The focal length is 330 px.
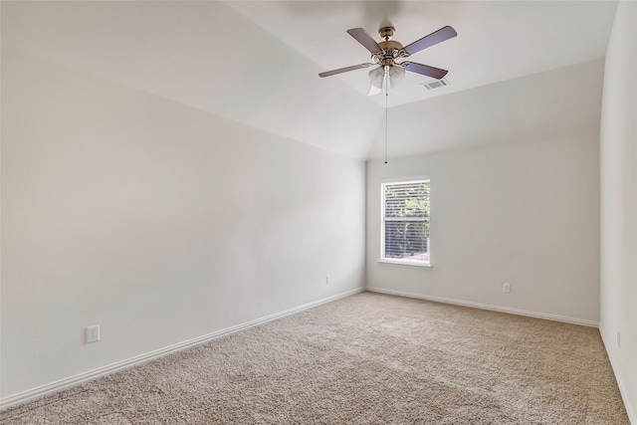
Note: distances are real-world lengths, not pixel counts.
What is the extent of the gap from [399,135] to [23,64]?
4.30 m

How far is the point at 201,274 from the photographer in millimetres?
3283

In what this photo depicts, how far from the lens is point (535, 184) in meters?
4.20

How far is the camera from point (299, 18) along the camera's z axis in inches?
105

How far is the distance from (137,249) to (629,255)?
362 cm

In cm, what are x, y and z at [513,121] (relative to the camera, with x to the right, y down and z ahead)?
(246, -115, 414)

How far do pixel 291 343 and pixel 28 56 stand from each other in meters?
3.11

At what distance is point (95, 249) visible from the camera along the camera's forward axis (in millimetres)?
2559

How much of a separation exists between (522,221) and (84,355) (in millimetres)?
4901

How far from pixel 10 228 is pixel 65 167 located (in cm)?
53

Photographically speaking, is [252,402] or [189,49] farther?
[189,49]

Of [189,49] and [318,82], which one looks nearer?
[189,49]

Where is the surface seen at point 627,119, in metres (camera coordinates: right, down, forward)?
(2.03, -0.61, 2.14)

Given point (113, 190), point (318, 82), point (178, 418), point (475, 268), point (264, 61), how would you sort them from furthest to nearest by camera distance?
point (475, 268) > point (318, 82) > point (264, 61) > point (113, 190) > point (178, 418)

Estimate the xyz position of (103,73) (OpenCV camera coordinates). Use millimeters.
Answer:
(-1689, -1092, 2564)

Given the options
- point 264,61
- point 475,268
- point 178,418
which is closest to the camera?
point 178,418

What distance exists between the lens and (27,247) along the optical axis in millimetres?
2240

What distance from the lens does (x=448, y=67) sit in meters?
3.47

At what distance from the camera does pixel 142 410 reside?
2150 millimetres

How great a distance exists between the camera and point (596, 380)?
254 centimetres

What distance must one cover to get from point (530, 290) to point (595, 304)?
643mm

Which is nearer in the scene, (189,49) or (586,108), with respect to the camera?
(189,49)

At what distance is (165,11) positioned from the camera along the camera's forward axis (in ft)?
7.89
